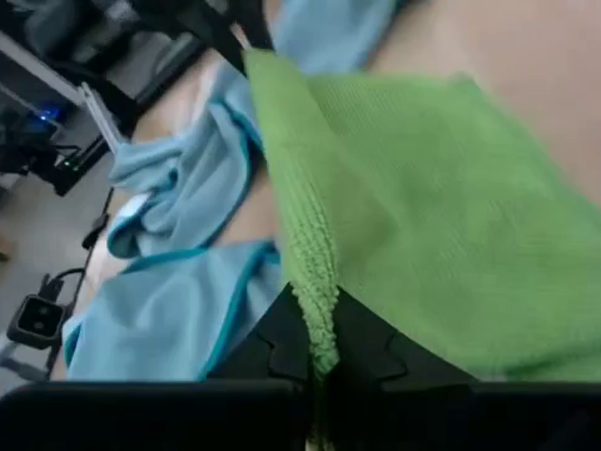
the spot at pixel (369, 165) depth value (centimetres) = 21
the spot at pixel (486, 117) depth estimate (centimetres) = 21
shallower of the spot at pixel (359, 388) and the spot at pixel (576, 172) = spot at pixel (359, 388)
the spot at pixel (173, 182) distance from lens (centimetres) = 39
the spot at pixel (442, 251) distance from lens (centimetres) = 18
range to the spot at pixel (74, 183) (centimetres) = 83
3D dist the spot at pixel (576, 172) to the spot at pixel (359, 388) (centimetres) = 15
